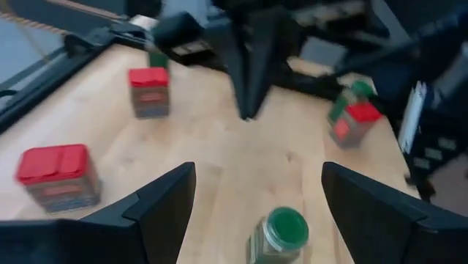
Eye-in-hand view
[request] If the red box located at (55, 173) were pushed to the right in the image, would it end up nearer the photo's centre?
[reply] yes
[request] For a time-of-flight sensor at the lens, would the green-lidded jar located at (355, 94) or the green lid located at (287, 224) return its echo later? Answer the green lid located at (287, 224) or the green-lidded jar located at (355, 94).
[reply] the green-lidded jar
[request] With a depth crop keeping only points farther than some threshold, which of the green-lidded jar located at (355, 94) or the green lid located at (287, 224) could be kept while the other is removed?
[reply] the green-lidded jar
